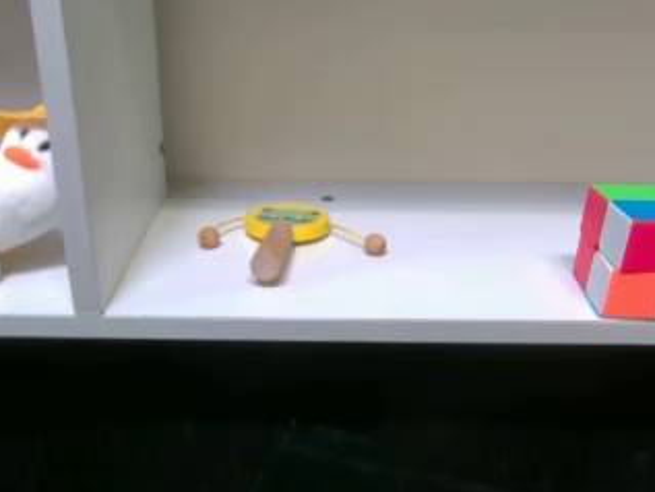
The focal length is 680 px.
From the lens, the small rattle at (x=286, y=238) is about thirty-eight centimetres away.
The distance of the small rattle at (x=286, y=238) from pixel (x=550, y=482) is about nineteen centimetres.
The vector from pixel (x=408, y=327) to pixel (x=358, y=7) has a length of twenty-two centimetres.
